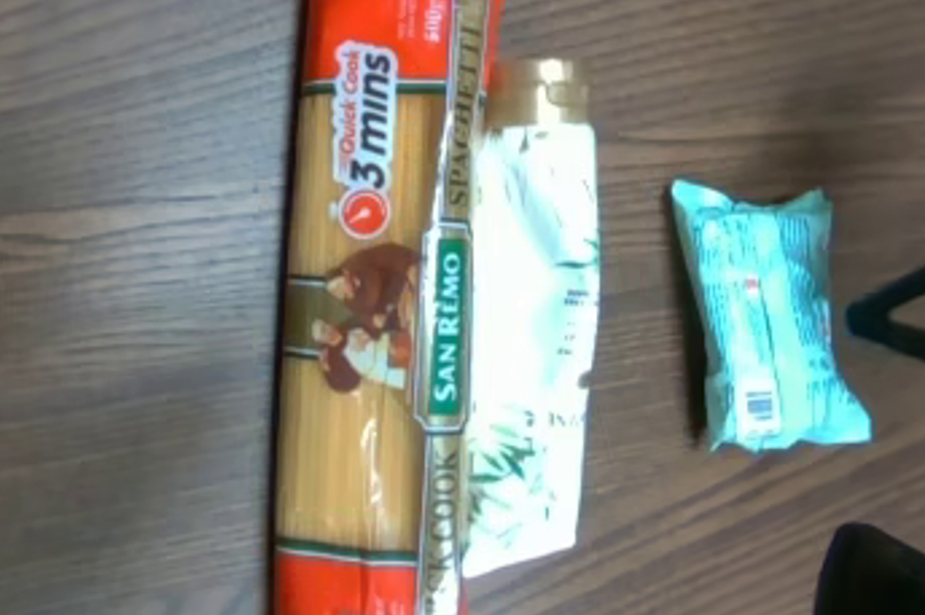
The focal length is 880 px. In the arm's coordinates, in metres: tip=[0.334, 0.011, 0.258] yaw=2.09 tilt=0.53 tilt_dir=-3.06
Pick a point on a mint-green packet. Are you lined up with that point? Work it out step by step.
Mint-green packet: pixel (778, 396)
Going straight down, the gripper lands at: (177, 359)
Offset right in the image ~ 0.262 m
Offset up in the image ~ -0.016 m
Image right, in the arm's axes = (cos(yaw), sin(yaw)) = (cos(2.09), sin(2.09)) = (-0.496, 0.868)
Image up, in the arm's axes = (-sin(yaw), cos(yaw)) = (-0.868, -0.496)
Move = offset right * image right + offset up * image up = 0.262 * (-0.496, 0.868) + (-0.016) * (-0.868, -0.496) = (-0.116, 0.235) m
Target = tip + move = (0.334, 0.011) + (-0.116, 0.235) = (0.218, 0.246) m
Distance to move = sqrt((-0.116)**2 + 0.235**2) = 0.262 m
Lined up (within 0.02 m)? 0.262 >= 0.02, so no
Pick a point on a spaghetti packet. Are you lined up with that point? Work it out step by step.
Spaghetti packet: pixel (372, 503)
Going straight down, the gripper lands at: (177, 359)
Offset right in the image ~ 0.072 m
Offset up in the image ~ -0.053 m
Image right, in the arm's axes = (cos(yaw), sin(yaw)) = (cos(2.09), sin(2.09)) = (-0.496, 0.868)
Image up, in the arm's axes = (-sin(yaw), cos(yaw)) = (-0.868, -0.496)
Move = offset right * image right + offset up * image up = 0.072 * (-0.496, 0.868) + (-0.053) * (-0.868, -0.496) = (0.010, 0.089) m
Target = tip + move = (0.334, 0.011) + (0.010, 0.089) = (0.344, 0.100) m
Distance to move = sqrt(0.010**2 + 0.089**2) = 0.090 m
Lined up (within 0.02 m)? 0.090 >= 0.02, so no
